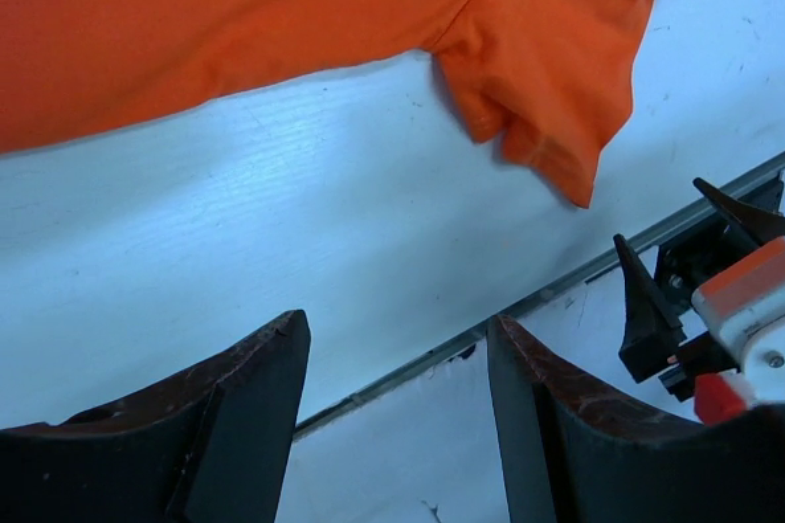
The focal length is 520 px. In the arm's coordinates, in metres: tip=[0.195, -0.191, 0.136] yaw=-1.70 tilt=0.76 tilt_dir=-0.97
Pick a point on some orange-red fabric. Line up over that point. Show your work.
Orange-red fabric: at (125, 33)
Spot straight below the gripper: (253, 219)
Offset right in the picture ≈ -0.038 m
Offset up in the picture ≈ 0.079 m
Picture right, in the arm's axes = (cos(yaw), sin(yaw)) = (cos(-1.70), sin(-1.70)) = (-0.129, -0.992)
Picture up, in the arm's axes = (-sin(yaw), cos(yaw)) = (0.992, -0.129)
Move = offset right × picture right + offset up × picture up = -0.038 × (-0.129, -0.992) + 0.079 × (0.992, -0.129) = (0.083, 0.028) m
Goal = tip + move = (0.195, -0.191) + (0.083, 0.028) = (0.278, -0.163) m
Distance to move = √(0.083² + 0.028²) = 0.088 m
Lined up before the move (within 0.02 m)? 0.088 ≥ 0.02, so no
